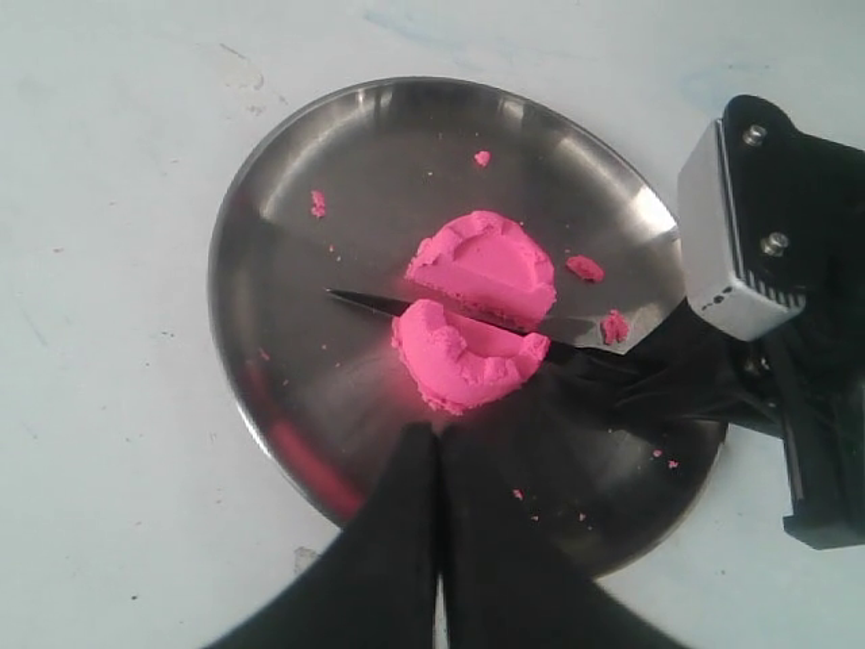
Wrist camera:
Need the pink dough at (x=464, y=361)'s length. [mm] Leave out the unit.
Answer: 61
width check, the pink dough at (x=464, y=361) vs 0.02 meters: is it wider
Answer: Yes
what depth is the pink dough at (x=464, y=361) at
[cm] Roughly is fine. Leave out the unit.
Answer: 29
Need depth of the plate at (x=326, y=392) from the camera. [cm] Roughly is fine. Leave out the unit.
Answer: 29
